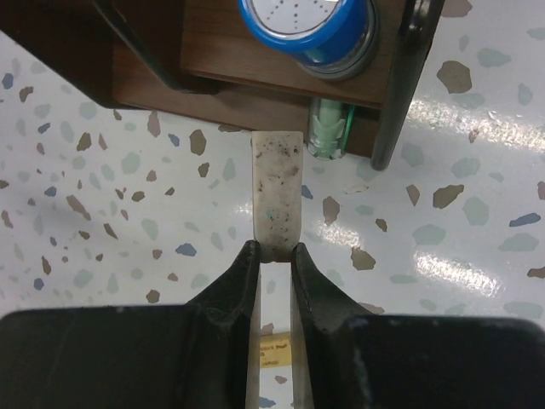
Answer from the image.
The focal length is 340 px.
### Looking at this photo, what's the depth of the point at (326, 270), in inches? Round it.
10 in from the camera.

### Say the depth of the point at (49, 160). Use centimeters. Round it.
Its depth is about 30 cm.

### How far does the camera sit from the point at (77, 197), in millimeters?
That's 301 mm.

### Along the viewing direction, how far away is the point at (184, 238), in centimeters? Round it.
Estimated at 27 cm.

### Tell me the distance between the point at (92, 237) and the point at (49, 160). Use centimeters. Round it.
approx 8 cm

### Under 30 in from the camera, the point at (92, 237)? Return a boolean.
True

